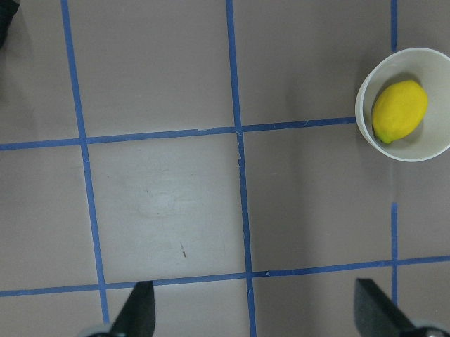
Question: where's the lemon from the tool tip, lateral vertical and depth
Round it.
Answer: right by 9 in, up by 5 in, forward by 12 in

